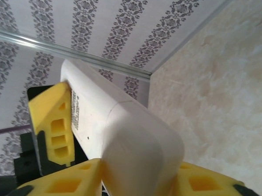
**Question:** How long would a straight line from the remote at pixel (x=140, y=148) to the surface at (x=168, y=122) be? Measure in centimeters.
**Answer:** 52.3 centimeters.

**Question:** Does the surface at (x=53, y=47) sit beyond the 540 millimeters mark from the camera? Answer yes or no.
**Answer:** Yes.

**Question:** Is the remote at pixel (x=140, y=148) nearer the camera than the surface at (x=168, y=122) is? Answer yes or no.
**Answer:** Yes.

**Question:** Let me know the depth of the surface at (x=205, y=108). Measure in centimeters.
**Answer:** 41.8 centimeters.

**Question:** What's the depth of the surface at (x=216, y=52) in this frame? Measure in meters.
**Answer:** 0.427 meters.

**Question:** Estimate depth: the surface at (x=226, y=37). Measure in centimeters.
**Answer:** 40.4 centimeters.

